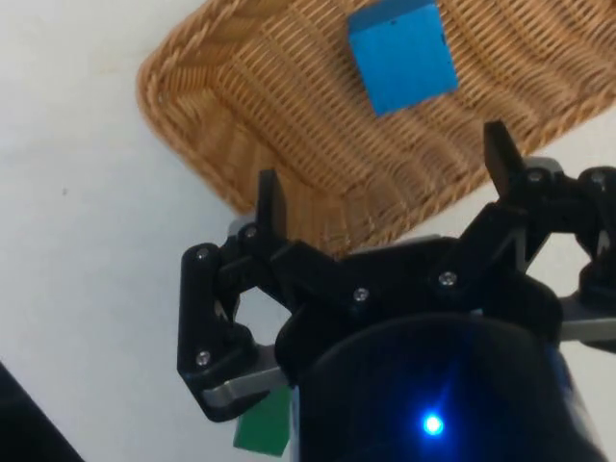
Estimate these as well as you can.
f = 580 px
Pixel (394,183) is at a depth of 41.2 centimetres.
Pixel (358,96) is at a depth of 39.6 centimetres.
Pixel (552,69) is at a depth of 36.8 centimetres.
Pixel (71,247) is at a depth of 50.5 centimetres.
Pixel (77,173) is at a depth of 46.3 centimetres.
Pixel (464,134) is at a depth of 39.2 centimetres.
